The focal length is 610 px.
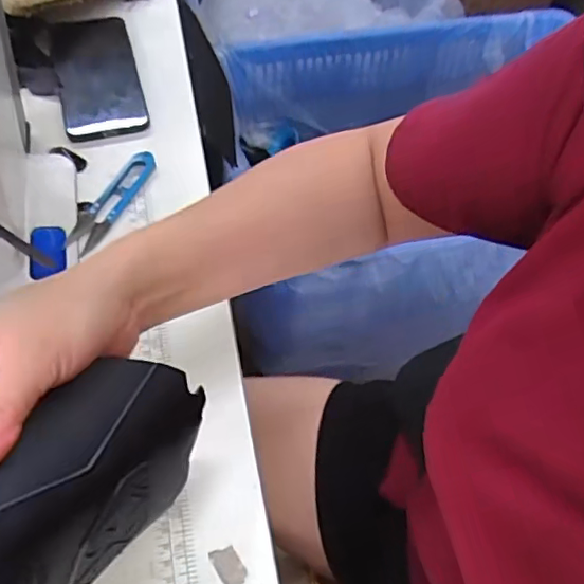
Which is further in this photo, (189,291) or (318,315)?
(318,315)

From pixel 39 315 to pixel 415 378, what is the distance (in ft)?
1.45

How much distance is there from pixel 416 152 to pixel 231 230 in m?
0.13

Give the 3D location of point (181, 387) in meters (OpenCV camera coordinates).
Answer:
(-0.062, 0.054, 0.343)

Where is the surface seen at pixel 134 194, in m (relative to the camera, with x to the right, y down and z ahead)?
(-0.141, -0.088, 0.552)

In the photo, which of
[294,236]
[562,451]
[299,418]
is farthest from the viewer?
[299,418]

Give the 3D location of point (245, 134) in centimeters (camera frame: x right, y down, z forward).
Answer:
(-8.4, -28.8, 112.3)

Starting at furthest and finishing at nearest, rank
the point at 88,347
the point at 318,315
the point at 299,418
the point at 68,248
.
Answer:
the point at 318,315 → the point at 299,418 → the point at 68,248 → the point at 88,347

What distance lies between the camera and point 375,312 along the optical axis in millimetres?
804

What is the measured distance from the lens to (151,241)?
334mm

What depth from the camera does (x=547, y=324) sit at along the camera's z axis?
0.27 m

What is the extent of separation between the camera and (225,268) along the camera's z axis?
1.202 ft

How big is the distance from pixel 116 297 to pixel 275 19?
1.10 metres

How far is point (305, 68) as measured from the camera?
1069 millimetres

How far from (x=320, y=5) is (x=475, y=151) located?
849mm

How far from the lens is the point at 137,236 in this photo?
1.097 ft

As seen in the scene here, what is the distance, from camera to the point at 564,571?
0.24 meters

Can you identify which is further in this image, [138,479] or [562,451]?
[138,479]

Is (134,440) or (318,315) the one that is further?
(318,315)

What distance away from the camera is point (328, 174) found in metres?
0.41

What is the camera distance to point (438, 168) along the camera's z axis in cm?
38.5

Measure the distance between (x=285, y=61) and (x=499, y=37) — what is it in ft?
1.27

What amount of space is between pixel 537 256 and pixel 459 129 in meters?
0.12
